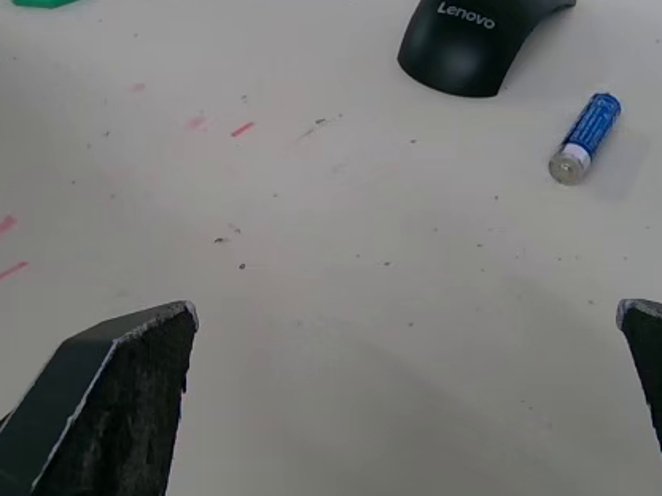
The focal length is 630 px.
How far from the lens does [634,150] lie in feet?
0.773

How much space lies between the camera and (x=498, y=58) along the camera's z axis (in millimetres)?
254

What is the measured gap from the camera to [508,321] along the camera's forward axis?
0.608 ft

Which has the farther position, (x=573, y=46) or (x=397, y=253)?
(x=573, y=46)

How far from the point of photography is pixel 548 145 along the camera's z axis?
0.781 ft

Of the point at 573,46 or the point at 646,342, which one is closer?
the point at 646,342

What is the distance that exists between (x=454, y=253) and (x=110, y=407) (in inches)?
5.98

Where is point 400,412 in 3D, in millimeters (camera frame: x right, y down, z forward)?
(19, 45, 167)

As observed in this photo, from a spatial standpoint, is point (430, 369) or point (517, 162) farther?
point (517, 162)

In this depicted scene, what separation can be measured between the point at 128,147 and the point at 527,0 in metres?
0.174

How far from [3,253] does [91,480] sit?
0.167 metres

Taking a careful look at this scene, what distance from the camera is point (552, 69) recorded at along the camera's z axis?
27.0cm

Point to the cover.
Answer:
[481, 23]

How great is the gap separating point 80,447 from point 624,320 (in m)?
0.080

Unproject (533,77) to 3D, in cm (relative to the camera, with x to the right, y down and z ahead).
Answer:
(8.7, -7.4, 26.7)

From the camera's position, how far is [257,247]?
0.207 meters

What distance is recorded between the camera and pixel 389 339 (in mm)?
183

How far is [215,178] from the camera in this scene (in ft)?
0.747
